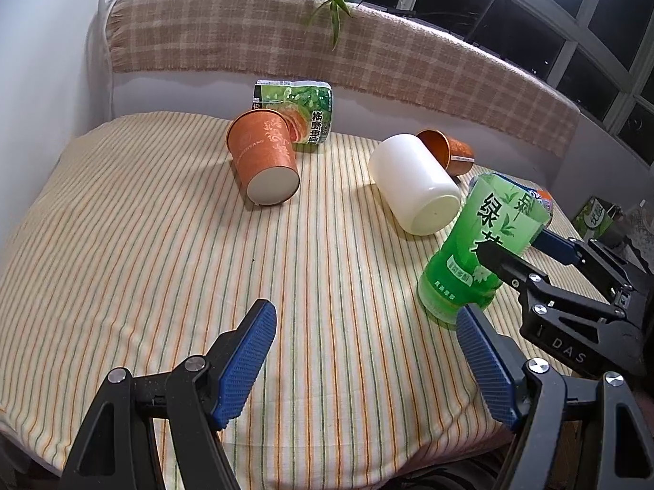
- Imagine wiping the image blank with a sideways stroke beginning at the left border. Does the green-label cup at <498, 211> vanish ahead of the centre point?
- no
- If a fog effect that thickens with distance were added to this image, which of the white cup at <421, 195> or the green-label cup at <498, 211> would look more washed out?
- the white cup
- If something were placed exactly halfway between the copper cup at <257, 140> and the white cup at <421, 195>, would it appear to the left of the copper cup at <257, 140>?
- no
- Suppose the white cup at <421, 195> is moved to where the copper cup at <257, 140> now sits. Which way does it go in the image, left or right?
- left
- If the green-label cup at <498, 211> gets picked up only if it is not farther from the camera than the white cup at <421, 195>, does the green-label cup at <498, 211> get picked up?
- yes
